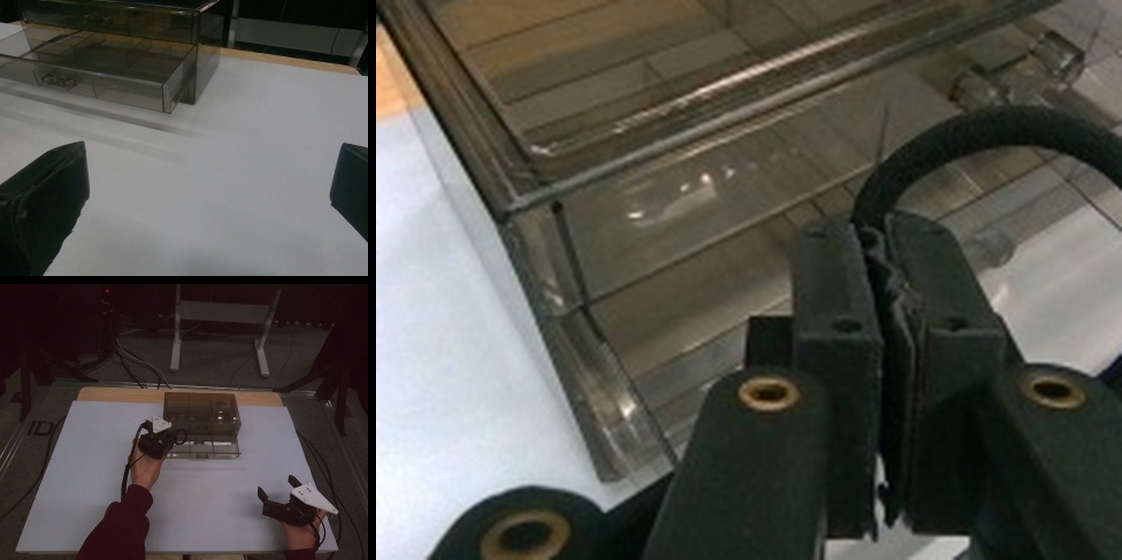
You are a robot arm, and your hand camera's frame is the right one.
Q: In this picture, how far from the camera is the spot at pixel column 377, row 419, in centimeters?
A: It's 21.1 cm away.
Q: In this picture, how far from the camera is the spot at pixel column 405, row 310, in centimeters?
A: Somewhere near 23.3 cm.
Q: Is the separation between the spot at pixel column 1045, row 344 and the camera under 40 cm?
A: Yep
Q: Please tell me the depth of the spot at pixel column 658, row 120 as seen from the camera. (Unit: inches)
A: Estimated at 5.1 in.
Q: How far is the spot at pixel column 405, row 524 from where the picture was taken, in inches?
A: I'd estimate 7.6 in.
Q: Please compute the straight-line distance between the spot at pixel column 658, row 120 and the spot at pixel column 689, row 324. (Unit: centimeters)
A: Straight line: 10.2 cm.
